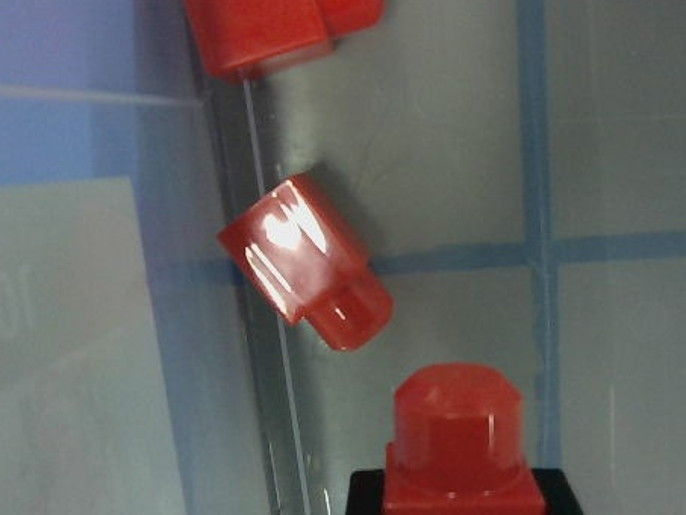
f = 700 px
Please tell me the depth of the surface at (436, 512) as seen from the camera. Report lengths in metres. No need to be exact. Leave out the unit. 0.13
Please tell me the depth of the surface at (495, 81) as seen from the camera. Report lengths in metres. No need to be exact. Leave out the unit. 0.24
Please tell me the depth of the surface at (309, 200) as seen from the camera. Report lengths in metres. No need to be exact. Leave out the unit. 0.22
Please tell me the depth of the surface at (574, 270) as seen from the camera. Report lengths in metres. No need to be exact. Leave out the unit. 0.25
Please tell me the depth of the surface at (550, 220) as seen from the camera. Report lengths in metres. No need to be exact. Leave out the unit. 0.25
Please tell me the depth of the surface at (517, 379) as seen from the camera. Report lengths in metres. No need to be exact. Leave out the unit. 0.26
